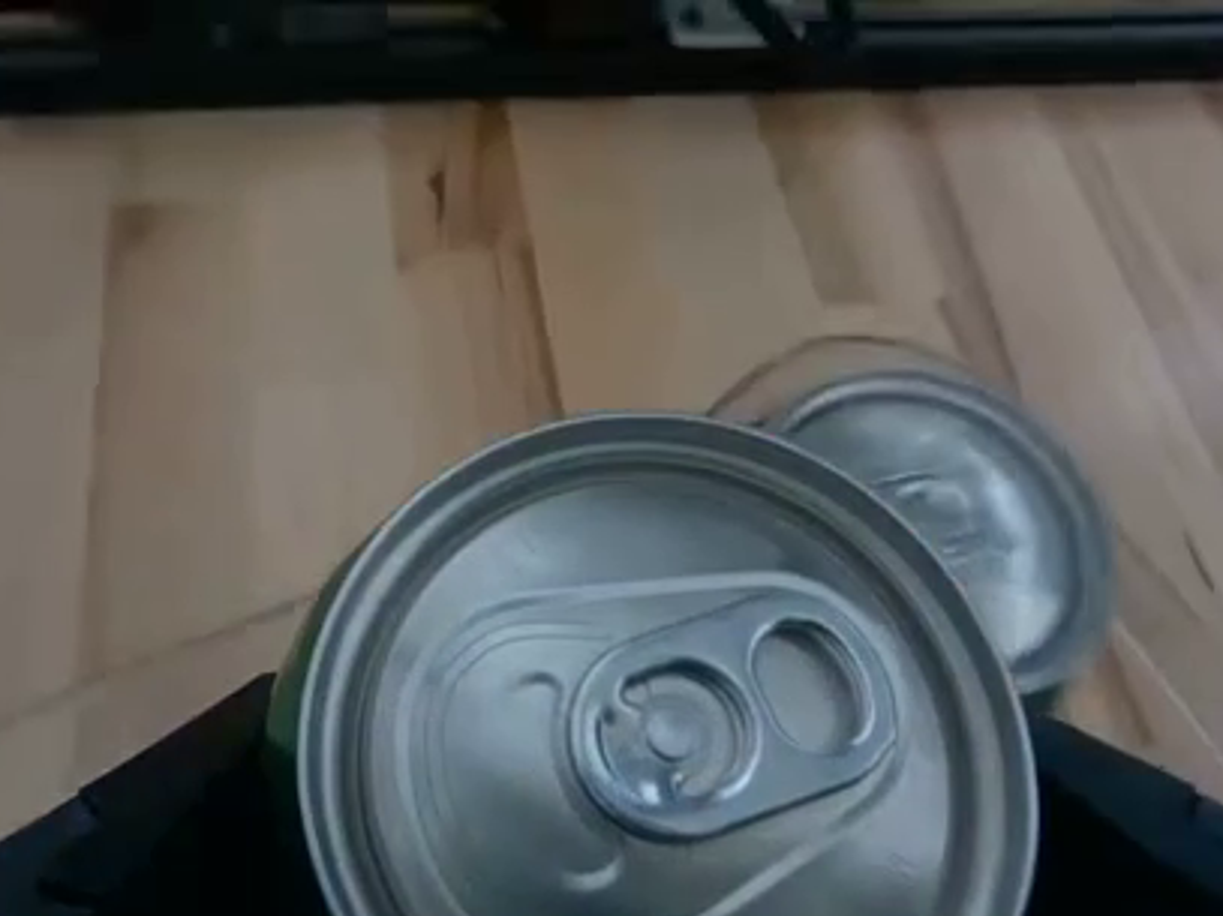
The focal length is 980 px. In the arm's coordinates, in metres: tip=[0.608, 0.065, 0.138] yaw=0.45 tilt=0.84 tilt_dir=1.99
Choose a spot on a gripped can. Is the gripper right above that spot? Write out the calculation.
Gripped can: pixel (650, 761)
Going straight down, the gripper lands at: (587, 708)
Gap right in the picture ≈ 0.000 m
Gap up in the picture ≈ -0.014 m
Picture right, in the arm's axes = (cos(yaw), sin(yaw)) = (cos(0.45), sin(0.45)) = (0.900, 0.435)
Picture up, in the arm's axes = (-sin(yaw), cos(yaw)) = (-0.435, 0.900)
Move = gap right × picture right + gap up × picture up = 0.000 × (0.900, 0.435) + (-0.014) × (-0.435, 0.900) = (0.006, -0.013) m
Goal = tip + move = (0.608, 0.065) + (0.006, -0.013) = (0.614, 0.052) m
Length of the move = √(0.006² + (-0.013)²) = 0.014 m
Lined up (within 0.02 m)? 0.014 < 0.02, so yes
